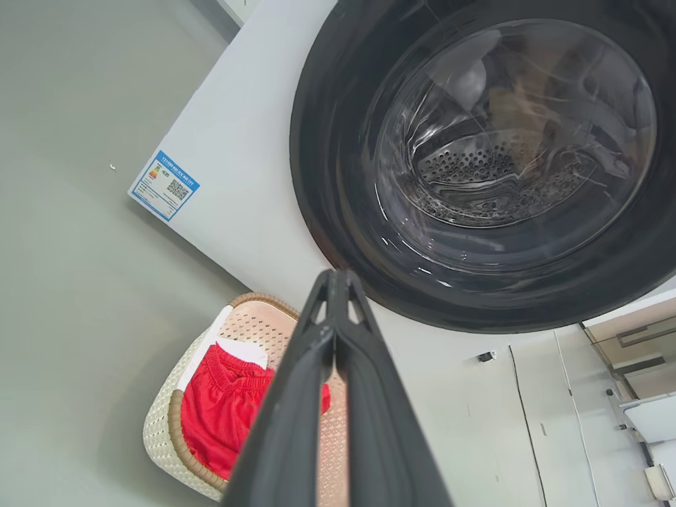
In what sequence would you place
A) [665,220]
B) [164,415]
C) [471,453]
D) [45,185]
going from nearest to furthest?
[164,415]
[665,220]
[45,185]
[471,453]

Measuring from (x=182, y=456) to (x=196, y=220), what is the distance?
1.156 feet

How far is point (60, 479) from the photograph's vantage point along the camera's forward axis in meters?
0.328

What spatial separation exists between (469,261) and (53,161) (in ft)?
2.068

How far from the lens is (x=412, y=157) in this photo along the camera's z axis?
1.479 ft

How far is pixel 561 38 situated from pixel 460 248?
0.899 feet

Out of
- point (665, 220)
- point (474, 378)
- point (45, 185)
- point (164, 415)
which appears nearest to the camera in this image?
point (164, 415)

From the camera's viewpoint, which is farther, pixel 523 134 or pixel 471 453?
pixel 471 453

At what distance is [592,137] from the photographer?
38.4 centimetres

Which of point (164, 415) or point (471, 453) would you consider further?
point (471, 453)

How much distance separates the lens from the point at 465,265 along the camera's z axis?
50.9 centimetres

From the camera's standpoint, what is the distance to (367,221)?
0.461m

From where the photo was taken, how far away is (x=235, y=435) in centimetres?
42.5

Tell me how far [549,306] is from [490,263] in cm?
10.3

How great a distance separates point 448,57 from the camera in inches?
13.71

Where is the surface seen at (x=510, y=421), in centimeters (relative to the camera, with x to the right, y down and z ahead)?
(75.6, 73.3, 143.5)

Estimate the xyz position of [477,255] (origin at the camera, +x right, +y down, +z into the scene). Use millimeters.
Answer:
(209, 4, 507)

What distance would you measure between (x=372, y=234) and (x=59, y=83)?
1.873 feet

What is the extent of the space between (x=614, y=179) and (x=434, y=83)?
24.1cm

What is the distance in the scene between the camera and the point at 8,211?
0.409 meters

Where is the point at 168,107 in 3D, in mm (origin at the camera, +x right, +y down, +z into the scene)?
(-355, -307, 712)

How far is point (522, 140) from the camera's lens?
1.375 feet
